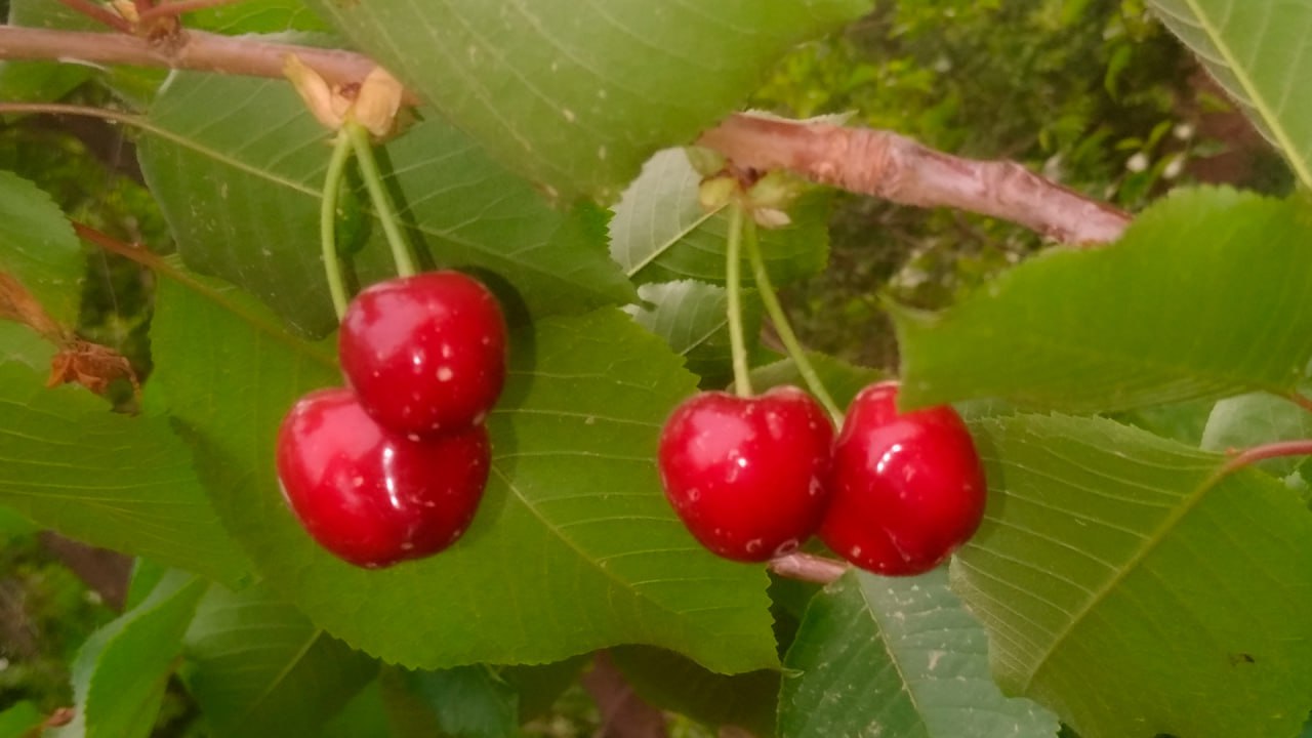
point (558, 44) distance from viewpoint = 19.3 cm
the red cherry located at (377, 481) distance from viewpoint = 23.0 cm
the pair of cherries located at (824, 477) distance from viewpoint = 22.4 cm
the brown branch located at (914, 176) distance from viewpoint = 20.7 cm
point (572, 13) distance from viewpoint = 19.2 cm
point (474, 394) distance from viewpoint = 22.1 cm
